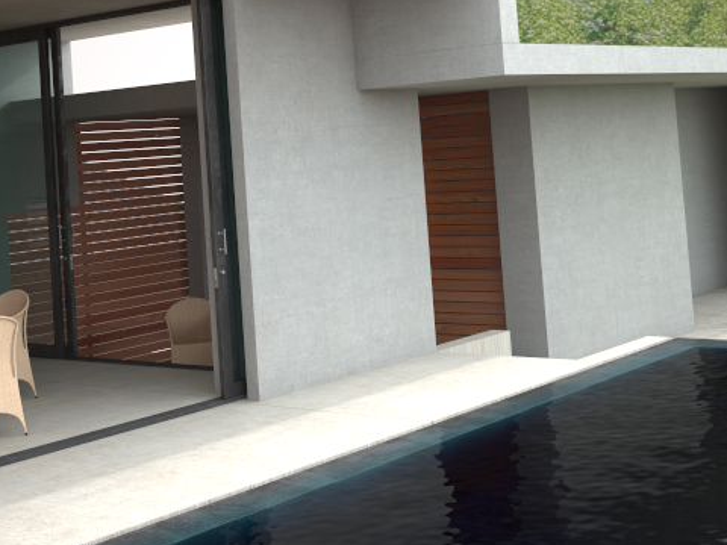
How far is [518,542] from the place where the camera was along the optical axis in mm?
6551

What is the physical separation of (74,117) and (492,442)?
684cm

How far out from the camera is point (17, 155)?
13.3 metres

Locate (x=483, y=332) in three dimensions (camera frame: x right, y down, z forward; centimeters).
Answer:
(116, 56, 1314)

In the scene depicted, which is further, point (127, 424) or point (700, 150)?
point (700, 150)

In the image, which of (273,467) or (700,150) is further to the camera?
(700,150)

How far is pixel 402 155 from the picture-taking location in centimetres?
1180

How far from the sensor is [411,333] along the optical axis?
1191 cm

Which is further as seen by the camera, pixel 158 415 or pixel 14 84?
pixel 14 84

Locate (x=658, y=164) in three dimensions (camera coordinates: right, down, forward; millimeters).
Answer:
(3427, -1257, 15610)

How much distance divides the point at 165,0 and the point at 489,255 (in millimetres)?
4632

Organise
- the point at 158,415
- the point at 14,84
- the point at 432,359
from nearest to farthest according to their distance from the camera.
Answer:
1. the point at 158,415
2. the point at 432,359
3. the point at 14,84

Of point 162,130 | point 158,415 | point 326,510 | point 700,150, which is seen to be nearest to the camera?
point 326,510

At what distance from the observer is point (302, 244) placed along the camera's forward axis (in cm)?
1079

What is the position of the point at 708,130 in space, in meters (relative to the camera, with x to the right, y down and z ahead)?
(5.18, -2.12, 20.11)

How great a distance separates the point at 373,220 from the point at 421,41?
1628 millimetres

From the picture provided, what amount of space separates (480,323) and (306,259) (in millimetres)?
4046

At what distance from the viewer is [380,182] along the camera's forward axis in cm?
1158

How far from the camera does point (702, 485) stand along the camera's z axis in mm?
7307

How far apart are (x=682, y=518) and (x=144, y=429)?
4.28 meters

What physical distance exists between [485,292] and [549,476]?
6.74 meters

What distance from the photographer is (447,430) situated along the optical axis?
9.02m

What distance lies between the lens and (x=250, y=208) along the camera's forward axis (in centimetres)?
1032
